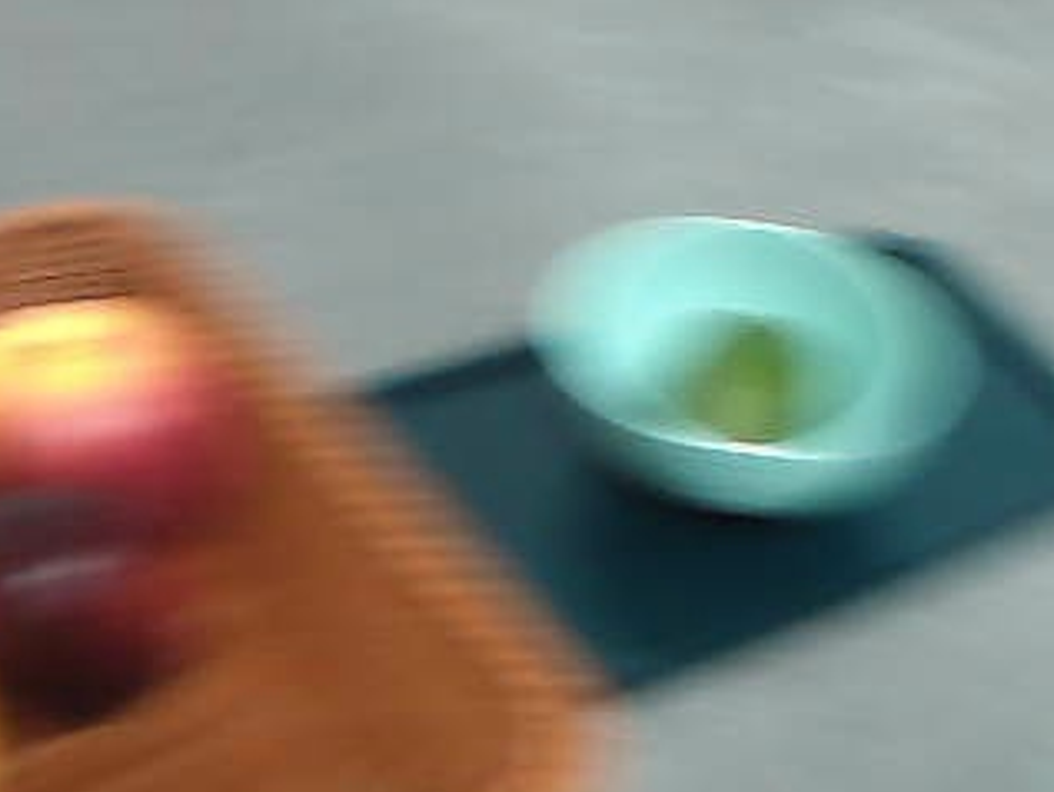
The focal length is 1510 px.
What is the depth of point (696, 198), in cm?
65.5
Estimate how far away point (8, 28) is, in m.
0.693
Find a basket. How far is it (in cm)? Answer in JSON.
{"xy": [367, 743], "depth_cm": 43.6}
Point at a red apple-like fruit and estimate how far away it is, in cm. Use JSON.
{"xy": [101, 397], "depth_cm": 43.0}
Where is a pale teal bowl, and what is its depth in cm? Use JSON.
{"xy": [633, 304], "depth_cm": 52.1}
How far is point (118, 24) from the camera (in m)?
0.701
